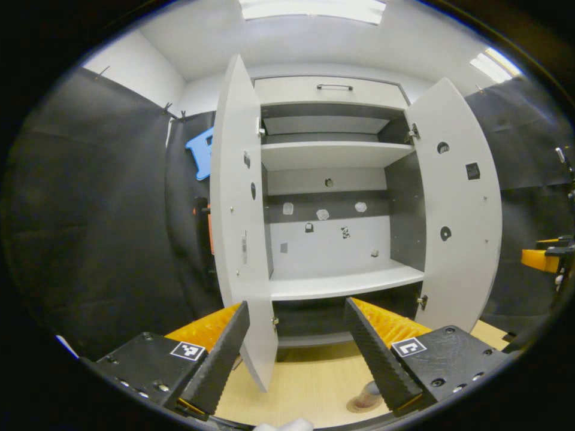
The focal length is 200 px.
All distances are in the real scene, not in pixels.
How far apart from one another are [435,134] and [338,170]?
41.9 centimetres

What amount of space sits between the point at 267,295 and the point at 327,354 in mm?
388

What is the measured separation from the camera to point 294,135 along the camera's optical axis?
2.327 ft

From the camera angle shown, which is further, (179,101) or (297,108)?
(179,101)

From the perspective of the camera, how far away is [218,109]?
0.714 feet

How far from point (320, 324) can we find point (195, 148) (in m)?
1.144

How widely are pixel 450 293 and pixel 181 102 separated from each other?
220.0 cm

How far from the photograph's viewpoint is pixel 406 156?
51.6cm

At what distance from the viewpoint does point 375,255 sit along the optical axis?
2.297 ft

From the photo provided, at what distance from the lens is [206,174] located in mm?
970

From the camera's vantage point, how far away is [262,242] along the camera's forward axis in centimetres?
41.7

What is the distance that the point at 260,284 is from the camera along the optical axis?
355mm

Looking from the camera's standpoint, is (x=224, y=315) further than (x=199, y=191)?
No

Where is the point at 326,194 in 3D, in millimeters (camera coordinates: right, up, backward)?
(147, 90, -718)

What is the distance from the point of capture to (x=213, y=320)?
0.361ft

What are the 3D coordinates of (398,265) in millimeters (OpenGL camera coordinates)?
(392, -203, -580)

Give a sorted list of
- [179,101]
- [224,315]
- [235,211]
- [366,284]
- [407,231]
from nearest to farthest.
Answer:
[224,315], [235,211], [366,284], [407,231], [179,101]

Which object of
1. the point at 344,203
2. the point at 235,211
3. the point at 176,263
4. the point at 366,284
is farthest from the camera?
the point at 176,263

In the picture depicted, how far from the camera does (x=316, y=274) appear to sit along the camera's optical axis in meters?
0.623

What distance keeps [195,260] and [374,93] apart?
1177 mm

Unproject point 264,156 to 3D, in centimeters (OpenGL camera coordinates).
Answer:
(-7.1, 20.2, -55.2)

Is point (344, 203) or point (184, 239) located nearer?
point (344, 203)

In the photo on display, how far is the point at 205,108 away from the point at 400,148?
49.13 inches
